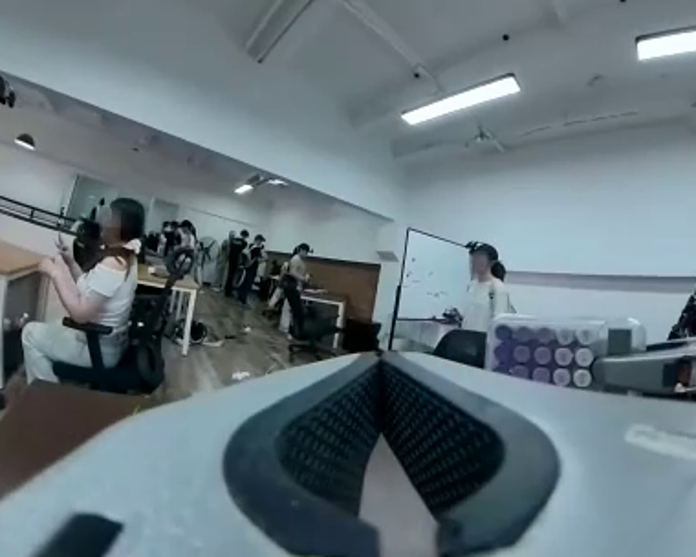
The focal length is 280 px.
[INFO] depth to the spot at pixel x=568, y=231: 239 cm
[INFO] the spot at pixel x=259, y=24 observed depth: 196 cm
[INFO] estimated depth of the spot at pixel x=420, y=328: 314 cm
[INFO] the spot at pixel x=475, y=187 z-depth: 327 cm
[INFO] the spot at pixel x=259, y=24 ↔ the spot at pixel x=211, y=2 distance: 61 cm
